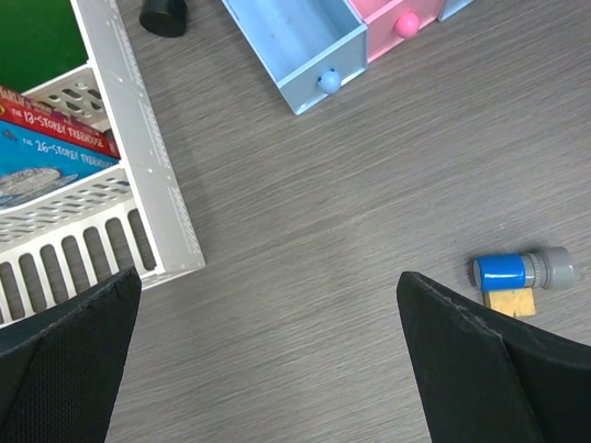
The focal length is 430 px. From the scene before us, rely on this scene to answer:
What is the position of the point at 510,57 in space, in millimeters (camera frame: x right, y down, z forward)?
(179, -136, 363)

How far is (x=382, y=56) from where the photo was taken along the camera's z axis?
37.5 centimetres

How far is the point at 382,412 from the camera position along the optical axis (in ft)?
1.170

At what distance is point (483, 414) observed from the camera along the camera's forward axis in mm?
91

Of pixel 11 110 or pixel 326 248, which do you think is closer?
pixel 11 110

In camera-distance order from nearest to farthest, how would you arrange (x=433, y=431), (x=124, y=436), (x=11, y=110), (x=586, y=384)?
1. (x=586, y=384)
2. (x=433, y=431)
3. (x=11, y=110)
4. (x=124, y=436)

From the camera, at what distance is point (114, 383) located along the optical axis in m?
0.123

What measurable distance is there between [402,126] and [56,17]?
295 millimetres

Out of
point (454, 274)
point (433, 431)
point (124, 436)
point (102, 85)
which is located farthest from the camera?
point (124, 436)

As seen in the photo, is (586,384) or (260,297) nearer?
(586,384)

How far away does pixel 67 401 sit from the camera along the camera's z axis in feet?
0.307

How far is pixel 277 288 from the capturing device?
373 mm

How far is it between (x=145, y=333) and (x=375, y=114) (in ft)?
0.920

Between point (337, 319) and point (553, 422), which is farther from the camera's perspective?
point (337, 319)

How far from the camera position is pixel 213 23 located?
395 millimetres

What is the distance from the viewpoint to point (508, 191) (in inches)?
14.02

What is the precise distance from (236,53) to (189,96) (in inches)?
2.28

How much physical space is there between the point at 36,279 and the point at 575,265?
471 millimetres

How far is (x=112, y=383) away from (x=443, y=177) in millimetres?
310

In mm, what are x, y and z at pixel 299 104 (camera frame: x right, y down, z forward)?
(3, -99, 366)

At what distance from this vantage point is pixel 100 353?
0.367 ft

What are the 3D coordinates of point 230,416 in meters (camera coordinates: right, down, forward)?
(-0.057, 0.169, 0.371)

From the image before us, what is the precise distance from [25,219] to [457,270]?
0.353 m
